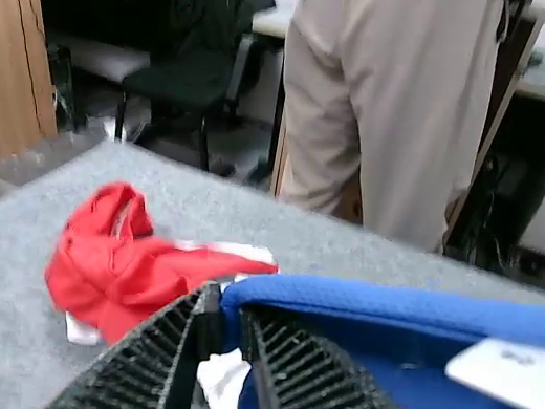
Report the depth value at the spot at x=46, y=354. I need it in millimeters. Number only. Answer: 430
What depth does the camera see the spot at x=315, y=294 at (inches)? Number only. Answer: 4.4
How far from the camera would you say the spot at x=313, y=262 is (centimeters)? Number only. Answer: 56.7
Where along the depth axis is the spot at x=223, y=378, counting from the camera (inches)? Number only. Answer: 16.9
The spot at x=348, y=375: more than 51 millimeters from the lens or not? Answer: yes
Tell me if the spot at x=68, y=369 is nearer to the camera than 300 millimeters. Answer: no
